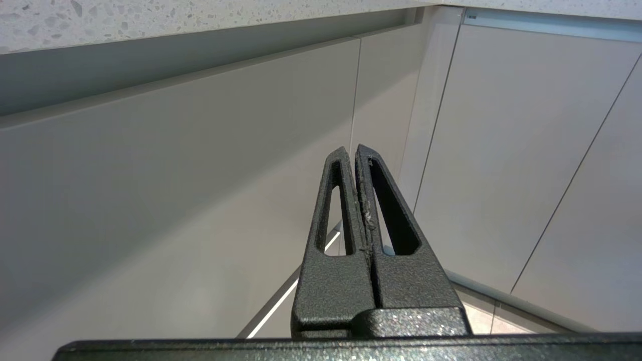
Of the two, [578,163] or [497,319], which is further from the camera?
[497,319]

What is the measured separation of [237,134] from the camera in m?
0.315

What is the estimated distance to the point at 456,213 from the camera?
915 millimetres

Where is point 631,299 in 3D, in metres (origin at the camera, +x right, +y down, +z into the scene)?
(0.756, 0.276, 0.780)

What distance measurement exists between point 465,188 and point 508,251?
0.723ft

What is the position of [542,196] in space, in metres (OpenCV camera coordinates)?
(0.535, 0.027, 0.773)

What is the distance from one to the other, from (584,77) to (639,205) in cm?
30.5

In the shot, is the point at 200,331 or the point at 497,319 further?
the point at 497,319

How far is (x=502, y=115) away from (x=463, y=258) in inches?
17.78

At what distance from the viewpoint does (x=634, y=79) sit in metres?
0.594

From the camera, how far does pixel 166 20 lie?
0.682 feet

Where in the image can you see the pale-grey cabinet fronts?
[150, 200]

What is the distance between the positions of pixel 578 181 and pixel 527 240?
20.1 centimetres

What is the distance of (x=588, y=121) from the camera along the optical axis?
2.161 feet

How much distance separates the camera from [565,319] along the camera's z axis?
35.37 inches

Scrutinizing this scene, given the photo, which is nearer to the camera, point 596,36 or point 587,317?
point 596,36

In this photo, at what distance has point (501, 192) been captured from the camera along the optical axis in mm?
819

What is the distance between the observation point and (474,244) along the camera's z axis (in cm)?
93.3
